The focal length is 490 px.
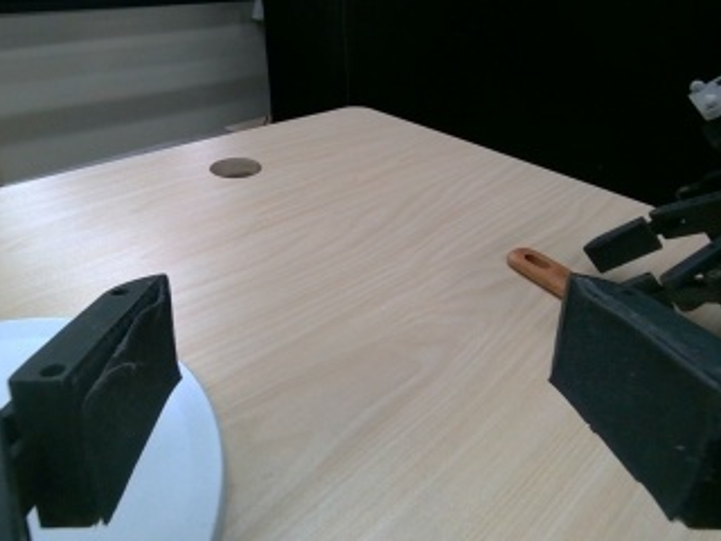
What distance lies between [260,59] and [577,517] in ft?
5.704

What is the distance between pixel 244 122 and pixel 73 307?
157.9 centimetres

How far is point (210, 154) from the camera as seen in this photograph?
18.47 inches

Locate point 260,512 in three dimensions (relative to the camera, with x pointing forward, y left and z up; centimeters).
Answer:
(18.7, 3.9, -9.4)

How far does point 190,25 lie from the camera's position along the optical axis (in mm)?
1422

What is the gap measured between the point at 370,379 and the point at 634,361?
17.8cm

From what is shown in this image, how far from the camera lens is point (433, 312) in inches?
11.73

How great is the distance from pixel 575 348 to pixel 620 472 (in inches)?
6.41

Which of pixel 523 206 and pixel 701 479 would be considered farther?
pixel 523 206

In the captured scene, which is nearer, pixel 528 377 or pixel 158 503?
pixel 158 503

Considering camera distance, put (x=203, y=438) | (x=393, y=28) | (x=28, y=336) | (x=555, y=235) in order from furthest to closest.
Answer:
(x=393, y=28) > (x=555, y=235) > (x=28, y=336) > (x=203, y=438)

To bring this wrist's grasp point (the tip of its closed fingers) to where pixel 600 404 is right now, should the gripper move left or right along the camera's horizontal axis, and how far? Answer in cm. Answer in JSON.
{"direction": "right", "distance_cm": 4.0}

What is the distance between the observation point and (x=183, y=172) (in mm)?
432

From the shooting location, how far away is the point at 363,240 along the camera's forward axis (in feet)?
1.181

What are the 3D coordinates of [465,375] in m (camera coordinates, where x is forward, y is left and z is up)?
(0.257, -0.053, -0.054)

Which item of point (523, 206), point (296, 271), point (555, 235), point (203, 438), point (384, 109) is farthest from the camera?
point (384, 109)

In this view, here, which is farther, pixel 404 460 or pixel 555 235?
pixel 555 235

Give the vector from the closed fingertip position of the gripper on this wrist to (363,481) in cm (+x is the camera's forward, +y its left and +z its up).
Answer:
(8.9, -0.1, -8.1)

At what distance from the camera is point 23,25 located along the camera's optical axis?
1.105m

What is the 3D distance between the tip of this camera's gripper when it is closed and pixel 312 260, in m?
0.222

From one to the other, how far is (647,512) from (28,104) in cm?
147.6

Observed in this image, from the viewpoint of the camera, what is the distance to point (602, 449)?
228 millimetres

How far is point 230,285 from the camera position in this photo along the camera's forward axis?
0.988ft

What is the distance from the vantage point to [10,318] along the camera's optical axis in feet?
0.847

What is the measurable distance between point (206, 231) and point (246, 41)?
1.467m

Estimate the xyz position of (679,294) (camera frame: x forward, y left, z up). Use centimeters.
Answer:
(25.3, -15.5, -1.2)

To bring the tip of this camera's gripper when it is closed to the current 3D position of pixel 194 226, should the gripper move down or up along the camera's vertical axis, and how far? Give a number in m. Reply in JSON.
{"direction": "up", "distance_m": 0.039}
